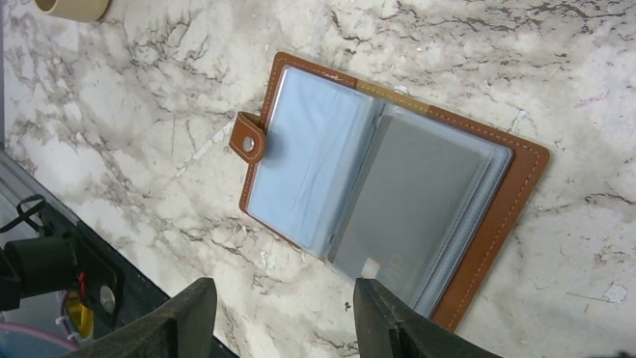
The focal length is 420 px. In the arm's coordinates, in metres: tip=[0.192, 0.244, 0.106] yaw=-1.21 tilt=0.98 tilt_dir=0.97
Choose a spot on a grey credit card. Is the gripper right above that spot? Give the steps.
Grey credit card: pixel (423, 171)
Going straight down, the gripper lands at: (394, 254)
Offset right in the image ≈ 0.015 m
Offset up in the image ≈ 0.040 m
Image right, in the arm's axes = (cos(yaw), sin(yaw)) = (cos(-1.21), sin(-1.21)) = (0.353, -0.936)
Image up, in the arm's axes = (-sin(yaw), cos(yaw)) = (0.936, 0.353)
Move = offset right * image right + offset up * image up = 0.015 * (0.353, -0.936) + 0.040 * (0.936, 0.353) = (0.043, 0.000) m
Target = tip + move = (0.192, 0.244) + (0.043, 0.000) = (0.235, 0.244) m
Distance to move = sqrt(0.043^2 + 0.000^2) = 0.043 m
Lined up (within 0.02 m)? 0.043 >= 0.02, so no
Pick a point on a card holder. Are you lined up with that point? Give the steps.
Card holder: pixel (388, 183)
Going straight down, the gripper lands at: (394, 254)
Offset right in the image ≈ -0.003 m
Offset up in the image ≈ 0.035 m
Image right, in the arm's axes = (cos(yaw), sin(yaw)) = (cos(-1.21), sin(-1.21)) = (0.353, -0.936)
Image up, in the arm's axes = (-sin(yaw), cos(yaw)) = (0.936, 0.353)
Move = offset right * image right + offset up * image up = -0.003 * (0.353, -0.936) + 0.035 * (0.936, 0.353) = (0.032, 0.015) m
Target = tip + move = (0.192, 0.244) + (0.032, 0.015) = (0.224, 0.259) m
Distance to move = sqrt(0.032^2 + 0.015^2) = 0.035 m
Lined up (within 0.02 m)? 0.035 >= 0.02, so no
